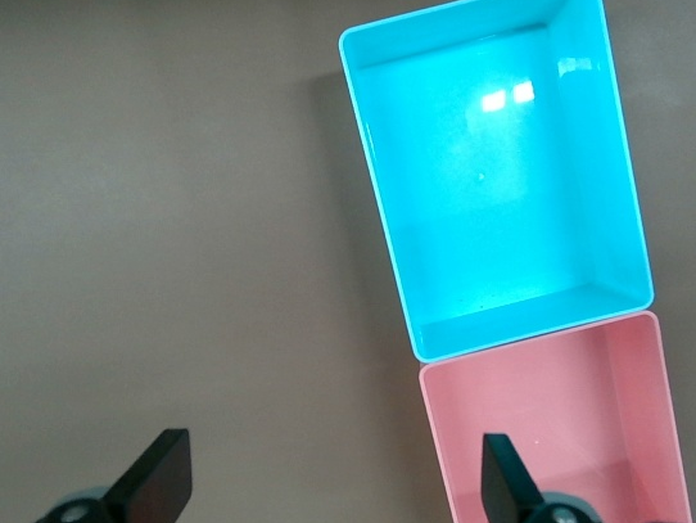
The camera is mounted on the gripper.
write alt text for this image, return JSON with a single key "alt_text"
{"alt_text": "Overhead view of an empty blue bin and an empty pink bin side by side on a grey-brown surface, with two dark gripper fingers at the bottom edge"}
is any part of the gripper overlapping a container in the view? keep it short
Yes, the right finger does
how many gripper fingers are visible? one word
Two
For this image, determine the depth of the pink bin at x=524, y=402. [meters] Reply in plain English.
The pink bin at x=524, y=402 is at a depth of 0.587m.
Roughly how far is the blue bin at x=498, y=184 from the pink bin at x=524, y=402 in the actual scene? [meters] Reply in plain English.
Taking depth into account, the blue bin at x=498, y=184 and the pink bin at x=524, y=402 are 0.263m apart.
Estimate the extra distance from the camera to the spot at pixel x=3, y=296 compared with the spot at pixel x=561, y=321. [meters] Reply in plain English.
With the spot at pixel x=561, y=321 set to zero depth, the spot at pixel x=3, y=296 sits at 0.102m.
